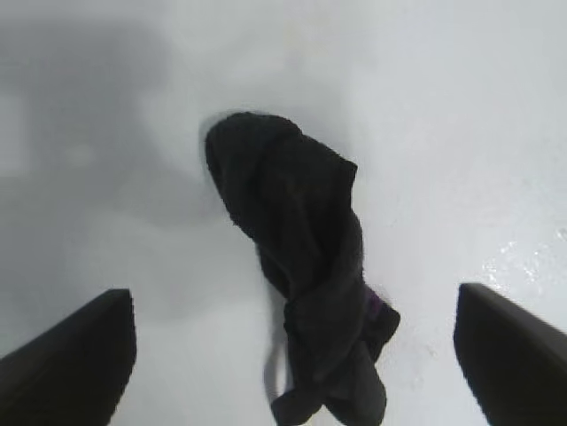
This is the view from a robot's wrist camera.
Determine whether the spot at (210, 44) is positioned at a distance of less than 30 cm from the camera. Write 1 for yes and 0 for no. 1
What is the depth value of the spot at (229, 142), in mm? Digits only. 179
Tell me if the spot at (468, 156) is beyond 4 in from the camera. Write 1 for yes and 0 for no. 1
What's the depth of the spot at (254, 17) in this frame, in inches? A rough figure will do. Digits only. 8
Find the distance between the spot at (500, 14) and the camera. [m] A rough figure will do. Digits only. 0.20
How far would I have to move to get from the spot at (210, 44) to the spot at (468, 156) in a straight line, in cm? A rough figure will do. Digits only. 12
